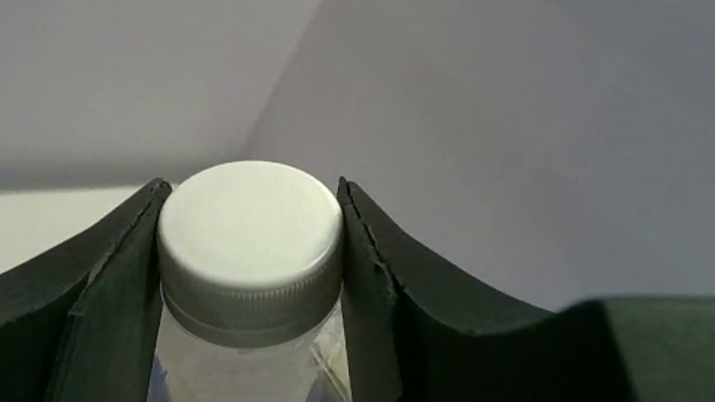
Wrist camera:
claw tip to the labelled bottle distance = 0.048 meters
